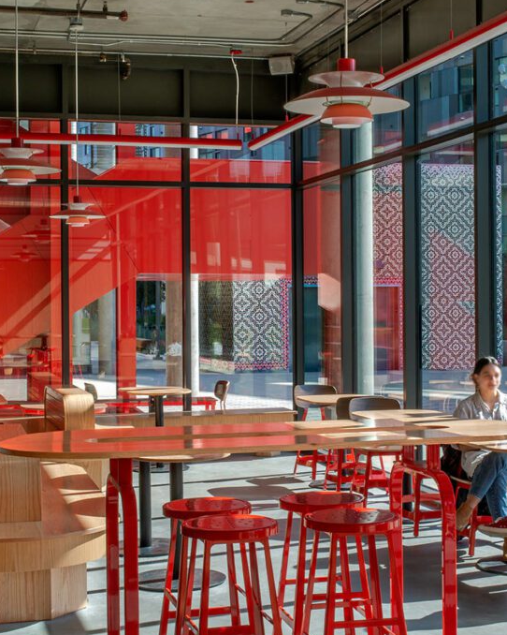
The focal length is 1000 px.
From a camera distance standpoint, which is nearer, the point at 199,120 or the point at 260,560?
the point at 260,560

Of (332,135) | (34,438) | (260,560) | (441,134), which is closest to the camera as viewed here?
(34,438)

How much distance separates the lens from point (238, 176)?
11690 mm

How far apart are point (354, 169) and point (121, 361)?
3378mm

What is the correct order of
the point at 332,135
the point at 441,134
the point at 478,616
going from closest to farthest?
the point at 478,616 → the point at 441,134 → the point at 332,135

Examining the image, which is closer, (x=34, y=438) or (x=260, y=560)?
(x=34, y=438)

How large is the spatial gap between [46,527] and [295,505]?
4.56 ft

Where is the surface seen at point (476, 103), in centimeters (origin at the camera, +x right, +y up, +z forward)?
(170, 162, 761)

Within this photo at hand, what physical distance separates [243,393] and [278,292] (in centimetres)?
125

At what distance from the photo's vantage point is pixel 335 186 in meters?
10.8

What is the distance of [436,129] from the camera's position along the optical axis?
8.37m

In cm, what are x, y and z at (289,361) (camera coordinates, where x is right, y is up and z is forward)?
(43, -52, 1181)

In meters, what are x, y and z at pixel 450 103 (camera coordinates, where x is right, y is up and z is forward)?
(1.59, 1.73, 8.10)

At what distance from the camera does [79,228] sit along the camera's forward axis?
11.3 m

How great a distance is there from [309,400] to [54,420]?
2.67m

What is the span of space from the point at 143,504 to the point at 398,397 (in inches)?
137

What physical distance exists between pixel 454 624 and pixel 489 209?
432cm

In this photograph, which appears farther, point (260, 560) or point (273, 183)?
point (273, 183)

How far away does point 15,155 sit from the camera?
6448 mm

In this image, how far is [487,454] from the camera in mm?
6170

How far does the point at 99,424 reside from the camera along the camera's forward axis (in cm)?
987

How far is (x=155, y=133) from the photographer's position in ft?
37.4

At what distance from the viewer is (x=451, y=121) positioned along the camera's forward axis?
8.11m
